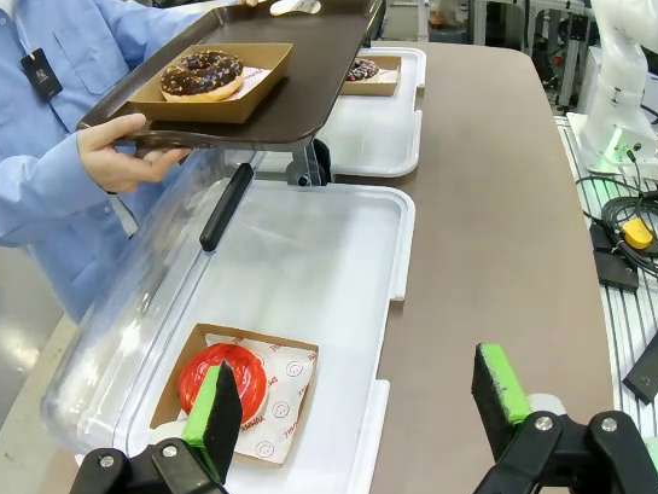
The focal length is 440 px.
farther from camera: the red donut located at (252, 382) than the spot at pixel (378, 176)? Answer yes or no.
no

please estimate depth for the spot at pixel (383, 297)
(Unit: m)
0.500

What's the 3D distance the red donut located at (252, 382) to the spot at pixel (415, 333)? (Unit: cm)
18.3

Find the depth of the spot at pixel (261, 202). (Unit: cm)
62.0

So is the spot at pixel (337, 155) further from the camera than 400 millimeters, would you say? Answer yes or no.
yes

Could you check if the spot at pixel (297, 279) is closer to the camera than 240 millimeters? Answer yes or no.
no

